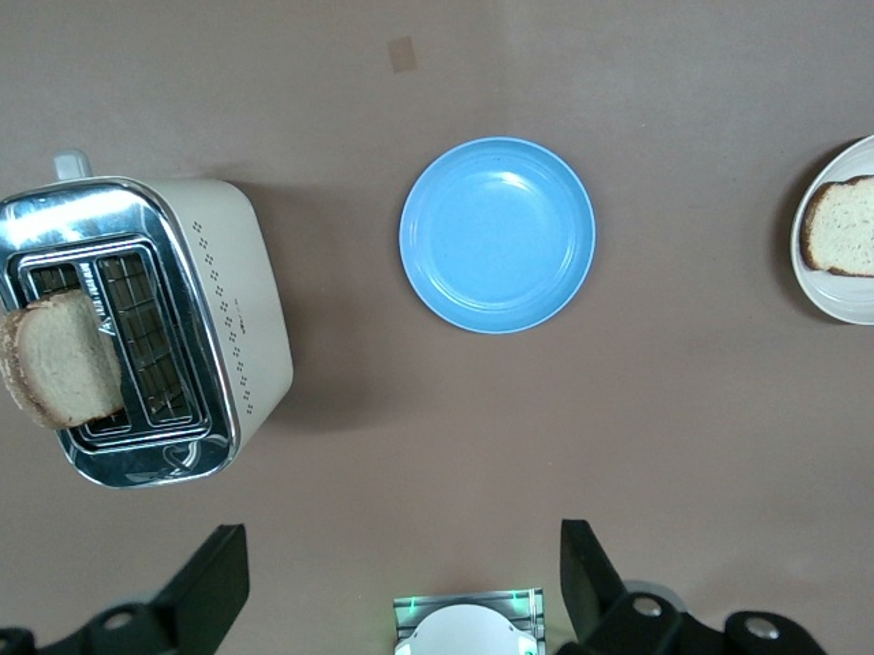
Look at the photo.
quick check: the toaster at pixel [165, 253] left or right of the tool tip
With respect to the fingers, the toaster at pixel [165, 253] is located on the left.

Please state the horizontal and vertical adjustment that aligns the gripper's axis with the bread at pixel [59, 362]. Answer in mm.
In the gripper frame, pointing the fingers straight at the bread at pixel [59, 362] calls for a shift of 273 millimetres left and 21 millimetres up.

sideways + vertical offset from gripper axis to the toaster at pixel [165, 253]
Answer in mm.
To center the toaster at pixel [165, 253] on the tool axis, the gripper moves 193 millimetres left and 101 millimetres up.

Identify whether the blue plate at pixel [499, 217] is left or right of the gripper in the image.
From the hand's current position, the blue plate at pixel [499, 217] is to the right.

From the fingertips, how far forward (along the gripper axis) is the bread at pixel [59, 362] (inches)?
Measured along the approach axis, the fingertips are short of the bread at pixel [59, 362] by 8.9 inches.

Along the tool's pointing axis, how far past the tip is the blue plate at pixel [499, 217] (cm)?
Counting only the direction the gripper points, the blue plate at pixel [499, 217] is ahead of the jaw tips by 39.4 centimetres.

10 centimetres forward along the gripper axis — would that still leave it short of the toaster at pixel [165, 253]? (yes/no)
yes

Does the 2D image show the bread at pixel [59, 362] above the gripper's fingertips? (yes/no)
Yes.

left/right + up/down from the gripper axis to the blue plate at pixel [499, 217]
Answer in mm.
The alignment correction needed for the blue plate at pixel [499, 217] in gripper coordinates is 69 millimetres right and 147 millimetres up.

